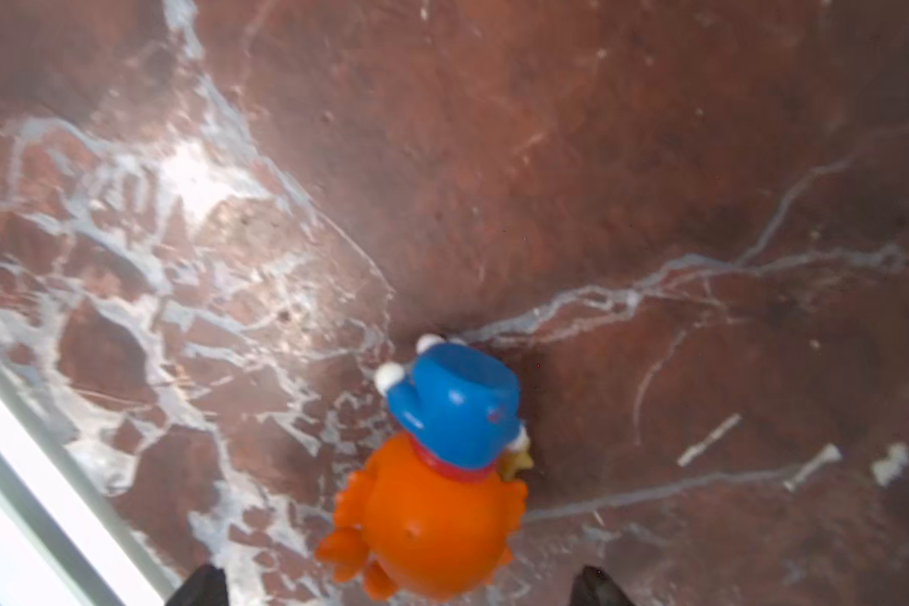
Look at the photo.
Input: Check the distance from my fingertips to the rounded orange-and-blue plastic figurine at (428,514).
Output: 15 mm.
